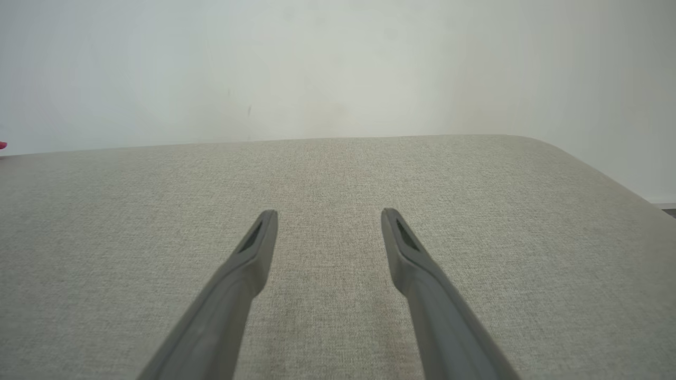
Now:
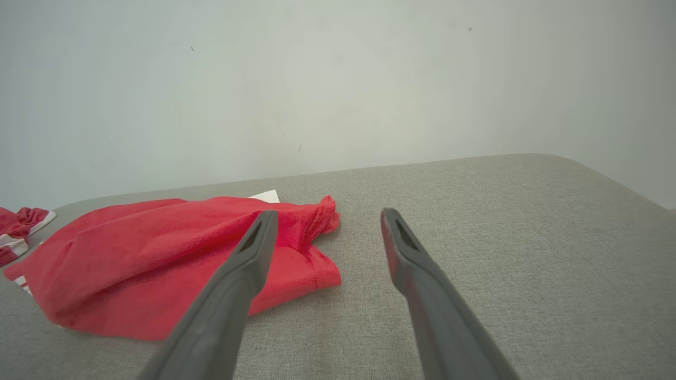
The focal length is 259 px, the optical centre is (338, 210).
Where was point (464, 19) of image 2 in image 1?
out of view
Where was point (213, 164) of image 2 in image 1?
[138, 124]
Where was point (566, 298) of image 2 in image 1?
[572, 331]
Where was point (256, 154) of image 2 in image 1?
[193, 114]
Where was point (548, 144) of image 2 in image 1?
[524, 128]
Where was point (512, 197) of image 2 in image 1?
[495, 183]
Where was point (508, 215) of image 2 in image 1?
[492, 206]
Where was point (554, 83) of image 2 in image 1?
[538, 59]
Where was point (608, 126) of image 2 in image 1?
[585, 114]
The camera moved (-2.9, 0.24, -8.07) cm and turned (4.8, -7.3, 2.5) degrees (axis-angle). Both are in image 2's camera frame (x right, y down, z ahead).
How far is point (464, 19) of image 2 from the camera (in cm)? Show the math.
In image 1: out of view, so can't triangulate
Estimated depth ≈ 49.7 cm
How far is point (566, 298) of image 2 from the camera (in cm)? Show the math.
In image 1: (572, 331)
Lens distortion: too large to triangulate
Estimated depth ≈ 19.3 cm
